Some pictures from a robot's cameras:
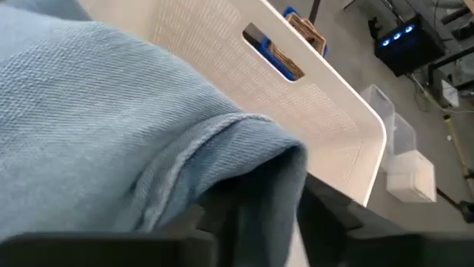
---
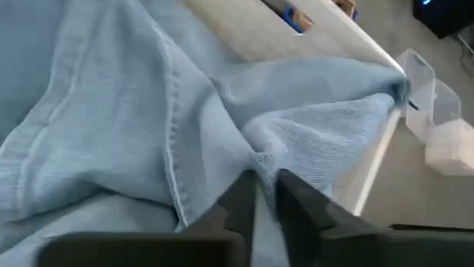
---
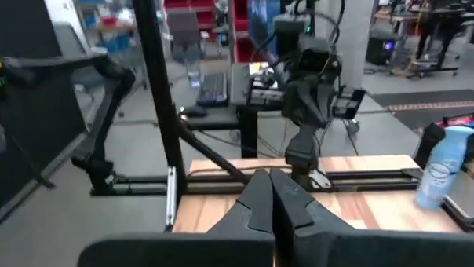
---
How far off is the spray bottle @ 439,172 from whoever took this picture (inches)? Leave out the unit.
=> 24.4
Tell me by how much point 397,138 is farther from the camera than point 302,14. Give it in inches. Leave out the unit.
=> 84.8
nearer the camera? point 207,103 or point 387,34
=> point 207,103
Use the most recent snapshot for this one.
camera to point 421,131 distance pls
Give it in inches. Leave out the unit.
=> 105.2
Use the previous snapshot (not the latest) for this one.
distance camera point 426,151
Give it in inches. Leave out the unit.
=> 85.7
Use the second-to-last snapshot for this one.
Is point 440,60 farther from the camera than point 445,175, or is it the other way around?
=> point 440,60
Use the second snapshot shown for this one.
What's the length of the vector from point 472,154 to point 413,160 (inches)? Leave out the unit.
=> 19.5
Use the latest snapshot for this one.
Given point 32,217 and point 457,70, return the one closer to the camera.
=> point 32,217
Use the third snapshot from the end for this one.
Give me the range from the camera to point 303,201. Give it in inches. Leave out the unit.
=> 3.5
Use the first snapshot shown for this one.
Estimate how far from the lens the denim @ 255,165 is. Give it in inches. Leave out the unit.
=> 3.3
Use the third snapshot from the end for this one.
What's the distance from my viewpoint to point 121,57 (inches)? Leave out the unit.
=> 4.0
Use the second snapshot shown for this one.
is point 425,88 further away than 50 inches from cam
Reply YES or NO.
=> YES.
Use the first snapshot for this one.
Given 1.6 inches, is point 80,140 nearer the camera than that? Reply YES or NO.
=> NO.
